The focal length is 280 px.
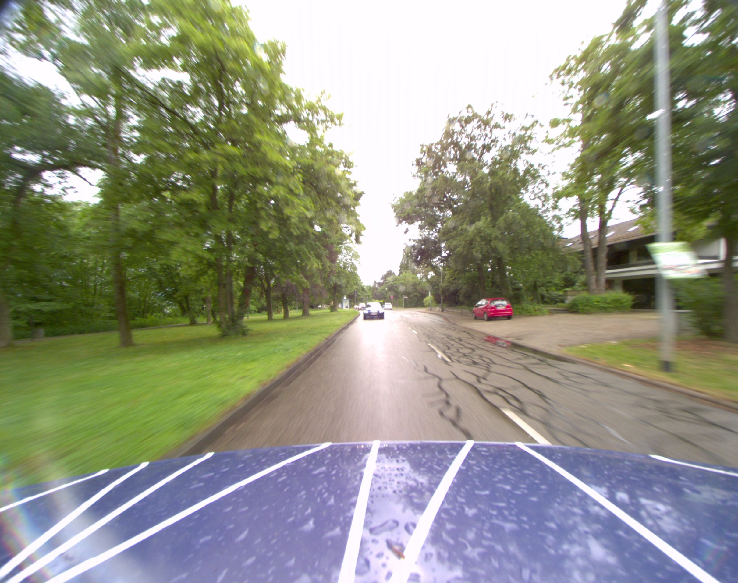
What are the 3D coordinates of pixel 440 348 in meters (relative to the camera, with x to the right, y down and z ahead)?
(2.46, 1.92, 9.29)

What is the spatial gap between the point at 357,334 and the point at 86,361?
10280 millimetres

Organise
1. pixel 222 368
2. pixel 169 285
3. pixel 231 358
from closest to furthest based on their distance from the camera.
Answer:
pixel 222 368
pixel 231 358
pixel 169 285

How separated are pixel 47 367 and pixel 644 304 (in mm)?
31965

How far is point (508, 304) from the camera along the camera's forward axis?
17.6 m

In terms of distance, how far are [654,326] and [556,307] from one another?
1061cm

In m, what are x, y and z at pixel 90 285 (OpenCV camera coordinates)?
(-27.67, -0.51, 28.58)

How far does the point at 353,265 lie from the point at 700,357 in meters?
41.6

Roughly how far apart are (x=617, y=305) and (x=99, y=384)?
966 inches

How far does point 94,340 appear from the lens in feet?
54.2

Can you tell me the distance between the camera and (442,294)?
121ft

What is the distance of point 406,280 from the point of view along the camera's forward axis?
66.1 meters

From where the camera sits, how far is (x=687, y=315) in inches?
332

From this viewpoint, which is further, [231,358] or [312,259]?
[312,259]

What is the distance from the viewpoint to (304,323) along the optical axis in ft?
67.7

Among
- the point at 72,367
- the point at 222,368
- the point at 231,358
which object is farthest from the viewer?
the point at 72,367

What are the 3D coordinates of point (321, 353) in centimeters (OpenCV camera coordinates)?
(-152, 203, 900)

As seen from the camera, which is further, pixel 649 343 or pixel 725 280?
pixel 649 343

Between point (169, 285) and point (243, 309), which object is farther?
point (169, 285)

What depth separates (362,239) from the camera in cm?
1398

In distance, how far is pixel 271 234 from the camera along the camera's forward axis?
30.7 ft

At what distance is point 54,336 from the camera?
817 inches

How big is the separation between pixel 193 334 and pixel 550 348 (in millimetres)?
19943
